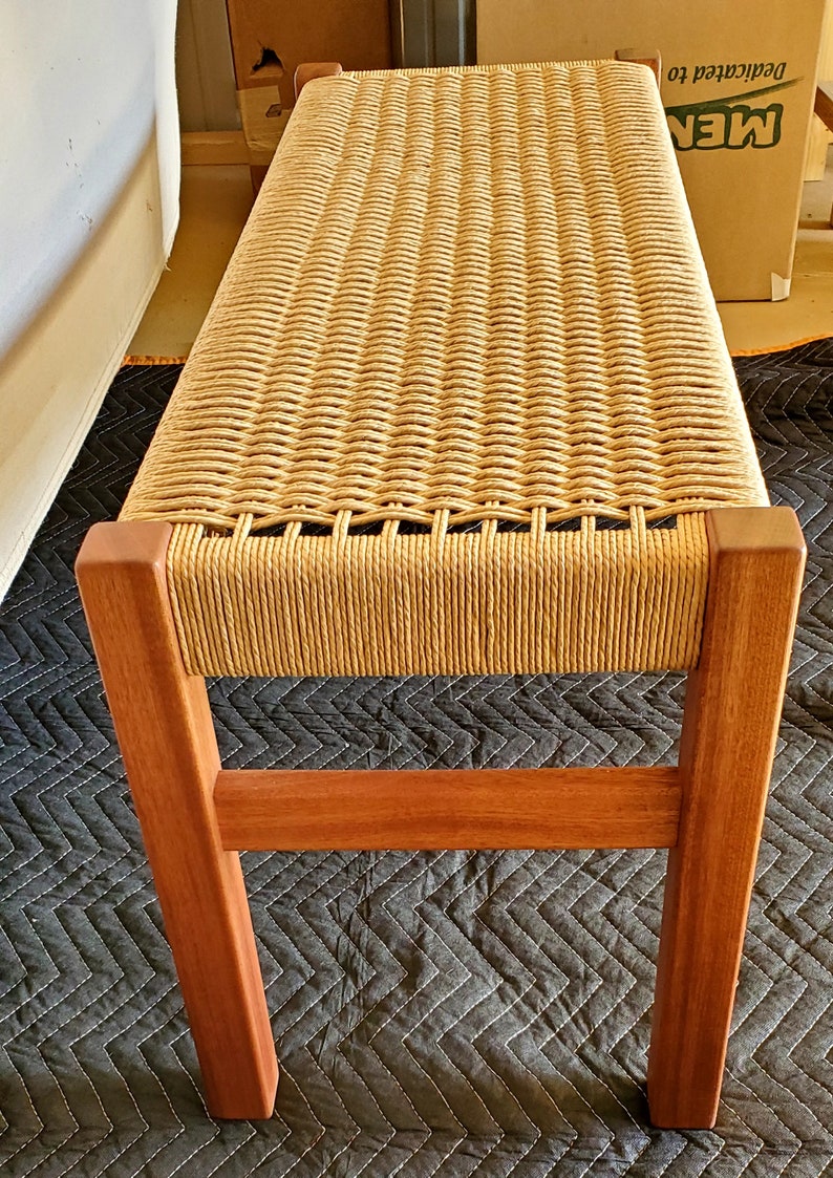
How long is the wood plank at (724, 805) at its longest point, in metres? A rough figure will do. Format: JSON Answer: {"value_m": 0.4}
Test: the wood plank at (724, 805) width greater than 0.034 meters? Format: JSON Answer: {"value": true}
